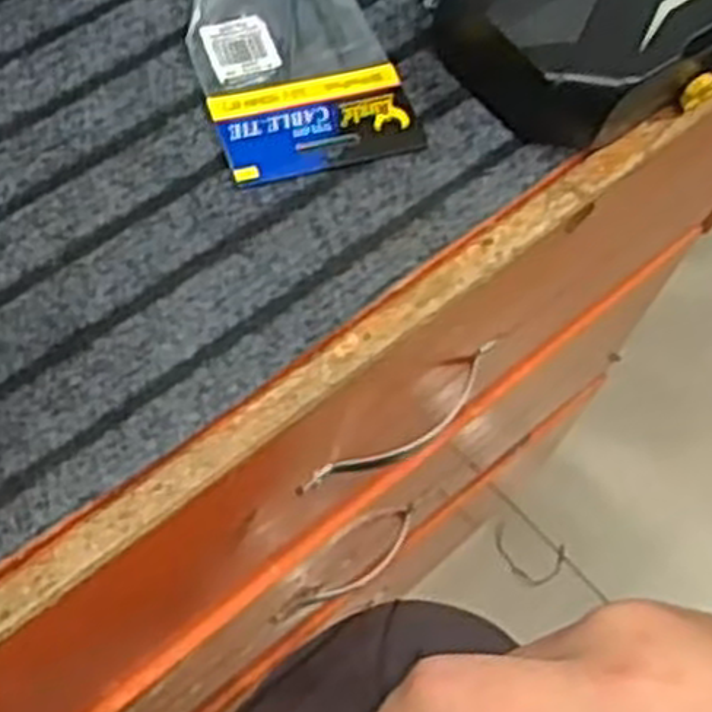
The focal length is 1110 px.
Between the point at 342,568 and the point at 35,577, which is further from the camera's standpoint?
the point at 342,568

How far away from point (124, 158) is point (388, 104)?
12.4cm

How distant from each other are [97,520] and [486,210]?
217 mm

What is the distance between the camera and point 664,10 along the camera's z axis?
500 millimetres

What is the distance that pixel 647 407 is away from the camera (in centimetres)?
161.0

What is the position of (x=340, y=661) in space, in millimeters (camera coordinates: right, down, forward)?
(-10, 170, 626)

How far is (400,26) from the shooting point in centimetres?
54.2

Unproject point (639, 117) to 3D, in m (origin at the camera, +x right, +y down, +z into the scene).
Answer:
(0.127, -0.109, 0.524)

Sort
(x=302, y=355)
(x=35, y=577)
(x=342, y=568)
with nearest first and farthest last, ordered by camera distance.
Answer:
(x=35, y=577)
(x=302, y=355)
(x=342, y=568)

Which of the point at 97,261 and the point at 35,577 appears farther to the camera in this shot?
the point at 97,261

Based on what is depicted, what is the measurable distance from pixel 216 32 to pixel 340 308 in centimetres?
15.3

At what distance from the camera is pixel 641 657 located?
10.87 inches

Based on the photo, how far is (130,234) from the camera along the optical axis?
0.463 meters

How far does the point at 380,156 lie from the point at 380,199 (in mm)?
23

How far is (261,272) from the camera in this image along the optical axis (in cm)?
46.2

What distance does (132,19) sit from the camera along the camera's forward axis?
1.714ft

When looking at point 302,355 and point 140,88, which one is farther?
point 140,88

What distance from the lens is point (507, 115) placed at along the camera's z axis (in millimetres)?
520

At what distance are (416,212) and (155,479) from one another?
166 millimetres

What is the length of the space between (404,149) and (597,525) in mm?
858

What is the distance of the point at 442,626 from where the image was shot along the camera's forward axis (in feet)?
2.068

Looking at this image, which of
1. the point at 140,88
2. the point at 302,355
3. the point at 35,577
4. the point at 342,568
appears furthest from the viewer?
the point at 342,568

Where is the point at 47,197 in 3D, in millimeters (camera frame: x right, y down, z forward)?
(-133, -68, 465)
